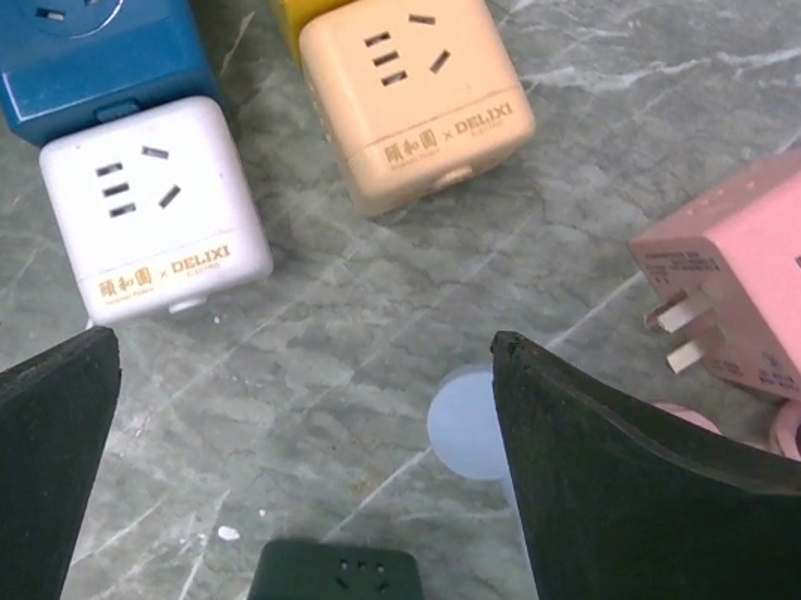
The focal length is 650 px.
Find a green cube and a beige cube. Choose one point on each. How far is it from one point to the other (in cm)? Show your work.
Green cube: at (333, 588), depth: about 20.7 cm
Beige cube: at (415, 87), depth: about 19.0 cm
Gap in the image plane: about 15.8 cm
Depth gap = 20.7 - 19.0 = 1.7 cm
Straight-line distance = sqrt(gap in the image plane^2 + depth gap^2) = sqrt(15.8^2 + 1.7^2) = 15.9 cm
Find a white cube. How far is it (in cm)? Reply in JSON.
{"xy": [153, 207], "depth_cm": 18.8}
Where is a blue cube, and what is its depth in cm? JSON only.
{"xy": [78, 12], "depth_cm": 18.2}
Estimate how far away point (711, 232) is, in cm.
18.7
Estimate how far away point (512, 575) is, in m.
0.245
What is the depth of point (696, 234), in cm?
19.3
